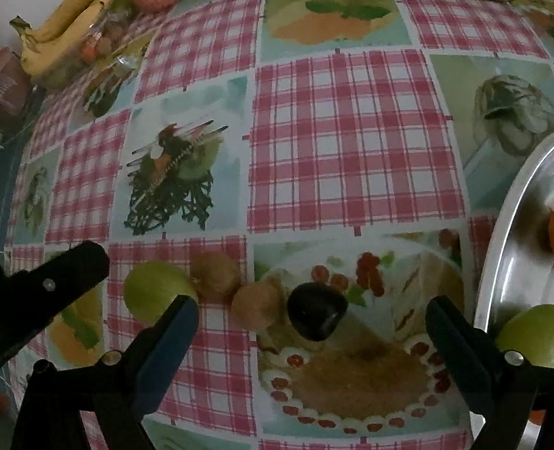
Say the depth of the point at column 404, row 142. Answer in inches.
about 5.6 in
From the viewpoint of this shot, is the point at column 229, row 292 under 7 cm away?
no
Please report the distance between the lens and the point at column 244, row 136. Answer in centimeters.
about 17.4 cm
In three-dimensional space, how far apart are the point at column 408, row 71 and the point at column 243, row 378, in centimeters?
about 21.4 cm
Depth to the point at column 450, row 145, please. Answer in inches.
about 5.3 in
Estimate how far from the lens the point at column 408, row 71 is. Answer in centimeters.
about 15.1 cm
